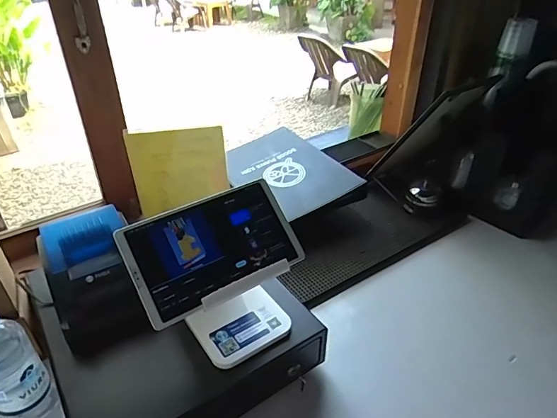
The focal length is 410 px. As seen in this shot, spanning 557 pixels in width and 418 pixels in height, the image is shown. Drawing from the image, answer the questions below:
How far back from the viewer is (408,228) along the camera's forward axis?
0.942 meters

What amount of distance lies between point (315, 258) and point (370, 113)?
0.507 metres

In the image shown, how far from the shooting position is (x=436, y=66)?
0.933 metres

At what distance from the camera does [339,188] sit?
2.787 feet

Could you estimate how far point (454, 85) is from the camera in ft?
3.342

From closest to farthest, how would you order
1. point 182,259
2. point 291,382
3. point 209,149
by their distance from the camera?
point 182,259, point 291,382, point 209,149

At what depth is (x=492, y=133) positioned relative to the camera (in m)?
0.887

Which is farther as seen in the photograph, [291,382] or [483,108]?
[483,108]

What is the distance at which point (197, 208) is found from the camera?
50.5 centimetres

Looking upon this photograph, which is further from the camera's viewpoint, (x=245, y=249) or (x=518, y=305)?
(x=518, y=305)

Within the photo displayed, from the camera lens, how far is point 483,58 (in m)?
0.924

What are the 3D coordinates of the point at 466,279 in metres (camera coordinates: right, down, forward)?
(0.400, 0.151, 0.904)

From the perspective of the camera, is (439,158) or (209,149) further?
(439,158)

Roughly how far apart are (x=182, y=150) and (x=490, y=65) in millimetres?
691

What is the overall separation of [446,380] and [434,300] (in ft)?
0.530

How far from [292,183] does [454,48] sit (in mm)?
480

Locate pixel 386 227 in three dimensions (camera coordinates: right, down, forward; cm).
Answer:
(24.6, 4.2, 96.2)

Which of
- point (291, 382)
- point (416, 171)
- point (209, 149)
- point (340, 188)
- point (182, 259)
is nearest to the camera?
point (182, 259)

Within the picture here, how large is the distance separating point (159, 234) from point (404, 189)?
61.7 centimetres

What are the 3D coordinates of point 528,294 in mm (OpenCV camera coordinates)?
(505, 173, 863)

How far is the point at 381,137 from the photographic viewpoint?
3.659 feet

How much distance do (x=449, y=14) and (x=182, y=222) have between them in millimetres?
721

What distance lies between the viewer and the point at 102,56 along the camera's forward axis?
0.678 meters
